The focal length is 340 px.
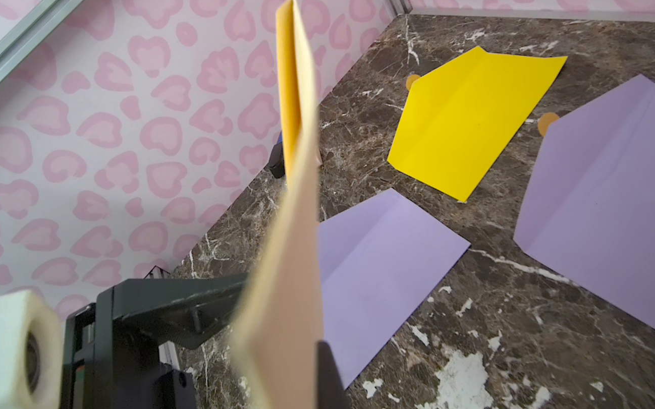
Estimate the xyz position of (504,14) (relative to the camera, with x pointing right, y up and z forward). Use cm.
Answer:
(28.4, 28.6, 53.7)

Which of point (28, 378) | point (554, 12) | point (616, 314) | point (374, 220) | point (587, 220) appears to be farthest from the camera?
point (554, 12)

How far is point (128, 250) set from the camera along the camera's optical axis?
25.20 inches

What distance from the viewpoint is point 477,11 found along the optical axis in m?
0.581

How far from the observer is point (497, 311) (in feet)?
1.110

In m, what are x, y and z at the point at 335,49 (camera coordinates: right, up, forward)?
(0.015, 0.305, 0.686)

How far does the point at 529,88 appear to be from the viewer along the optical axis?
1.419 feet

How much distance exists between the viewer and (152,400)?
15.4 cm

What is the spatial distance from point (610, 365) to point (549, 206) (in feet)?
0.425

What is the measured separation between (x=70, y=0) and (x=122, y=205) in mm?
318

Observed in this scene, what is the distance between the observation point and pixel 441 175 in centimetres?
43.9

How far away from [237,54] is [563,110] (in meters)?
0.502

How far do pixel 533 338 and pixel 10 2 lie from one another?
703 millimetres

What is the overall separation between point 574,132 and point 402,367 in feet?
0.909

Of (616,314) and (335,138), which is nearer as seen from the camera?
(616,314)

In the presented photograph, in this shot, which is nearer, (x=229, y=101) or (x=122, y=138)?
(x=122, y=138)

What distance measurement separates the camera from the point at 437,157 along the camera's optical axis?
1.495ft

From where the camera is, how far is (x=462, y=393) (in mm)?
322

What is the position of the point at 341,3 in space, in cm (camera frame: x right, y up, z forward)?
(2.8, 37.7, 64.8)

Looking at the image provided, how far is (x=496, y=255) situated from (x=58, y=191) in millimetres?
644

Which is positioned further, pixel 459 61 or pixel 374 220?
pixel 459 61

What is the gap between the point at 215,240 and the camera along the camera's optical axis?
0.623 meters

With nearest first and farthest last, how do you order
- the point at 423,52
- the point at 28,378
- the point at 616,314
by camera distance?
1. the point at 28,378
2. the point at 616,314
3. the point at 423,52
